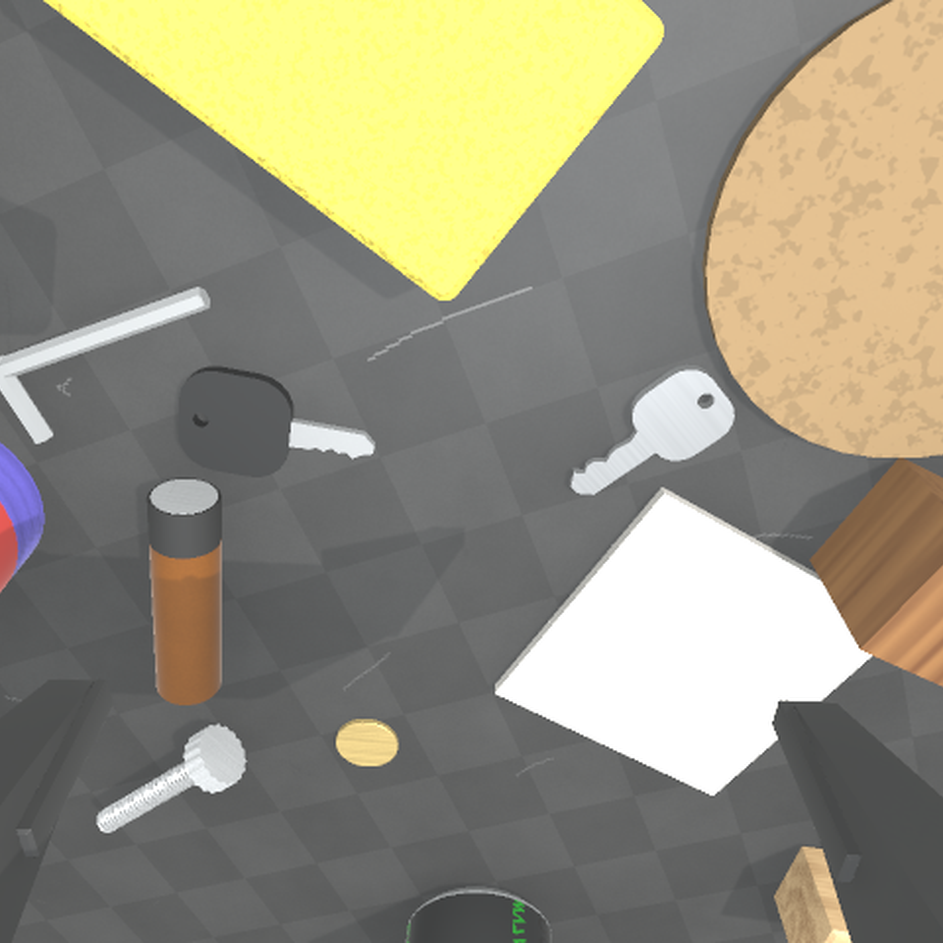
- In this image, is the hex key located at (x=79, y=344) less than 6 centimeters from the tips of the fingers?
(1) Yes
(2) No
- (2) No
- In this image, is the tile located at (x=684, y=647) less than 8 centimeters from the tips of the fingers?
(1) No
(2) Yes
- (1) No
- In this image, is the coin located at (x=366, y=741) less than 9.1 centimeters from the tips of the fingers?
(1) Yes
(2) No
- (2) No
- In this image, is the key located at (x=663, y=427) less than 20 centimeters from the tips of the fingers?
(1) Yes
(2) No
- (1) Yes
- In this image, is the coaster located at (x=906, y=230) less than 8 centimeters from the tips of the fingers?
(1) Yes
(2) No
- (2) No
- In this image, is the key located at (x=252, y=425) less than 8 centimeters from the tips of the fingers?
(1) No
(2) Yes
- (1) No
